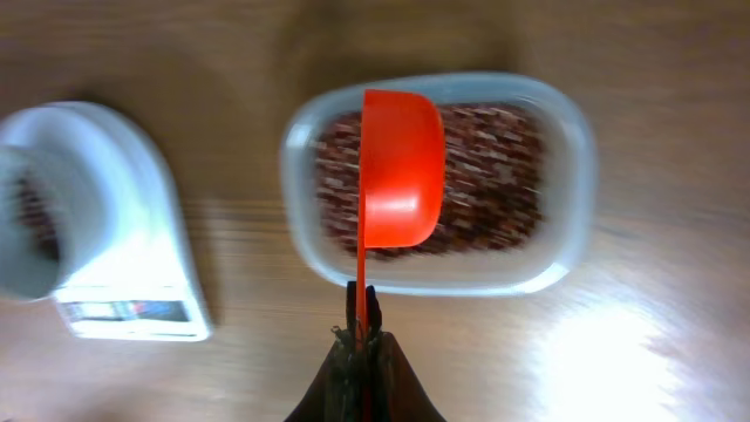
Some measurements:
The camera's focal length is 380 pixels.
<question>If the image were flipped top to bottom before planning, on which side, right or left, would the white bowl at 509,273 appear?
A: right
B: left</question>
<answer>A: right</answer>
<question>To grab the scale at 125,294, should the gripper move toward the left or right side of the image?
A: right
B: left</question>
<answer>B: left</answer>
